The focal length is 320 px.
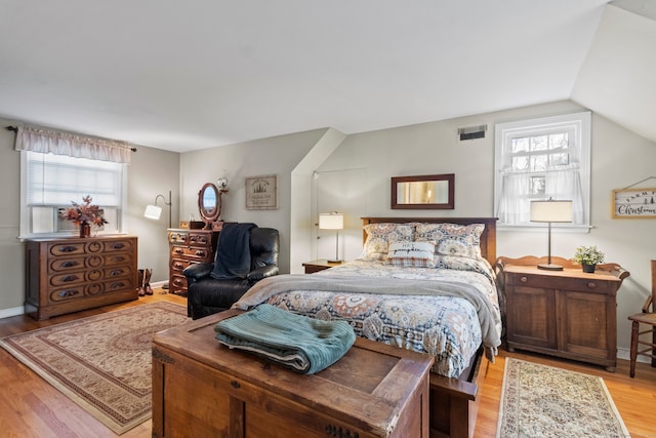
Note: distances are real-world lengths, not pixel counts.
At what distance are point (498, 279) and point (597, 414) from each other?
58.1 inches

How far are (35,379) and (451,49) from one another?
12.5 ft

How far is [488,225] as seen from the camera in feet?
11.0

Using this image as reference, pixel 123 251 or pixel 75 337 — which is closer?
pixel 75 337

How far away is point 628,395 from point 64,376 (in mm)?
4045

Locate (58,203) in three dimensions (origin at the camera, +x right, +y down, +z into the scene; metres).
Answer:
(-3.58, -0.20, 4.21)

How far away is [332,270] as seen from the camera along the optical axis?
9.38 feet

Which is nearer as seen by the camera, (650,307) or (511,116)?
(650,307)

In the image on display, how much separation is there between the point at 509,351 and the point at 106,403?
127 inches

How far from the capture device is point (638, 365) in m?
2.63

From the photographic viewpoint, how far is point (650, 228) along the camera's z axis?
2.73 metres

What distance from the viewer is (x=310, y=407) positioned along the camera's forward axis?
113cm

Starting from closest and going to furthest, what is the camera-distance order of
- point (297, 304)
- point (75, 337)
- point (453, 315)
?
point (453, 315)
point (297, 304)
point (75, 337)

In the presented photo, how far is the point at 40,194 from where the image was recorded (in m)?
4.04

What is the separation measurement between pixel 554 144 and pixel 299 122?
2.73 metres

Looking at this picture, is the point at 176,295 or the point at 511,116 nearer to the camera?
the point at 511,116

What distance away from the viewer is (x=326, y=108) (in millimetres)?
3332

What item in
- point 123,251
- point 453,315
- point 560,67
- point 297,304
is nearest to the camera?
point 453,315

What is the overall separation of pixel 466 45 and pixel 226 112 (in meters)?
2.46

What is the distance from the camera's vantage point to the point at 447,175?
11.8 feet

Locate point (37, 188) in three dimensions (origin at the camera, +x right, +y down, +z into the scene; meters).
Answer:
(-3.69, -0.39, 4.02)

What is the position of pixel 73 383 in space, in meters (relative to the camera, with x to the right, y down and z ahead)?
(-1.83, 1.18, 2.28)

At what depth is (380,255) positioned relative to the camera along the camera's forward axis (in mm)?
3398
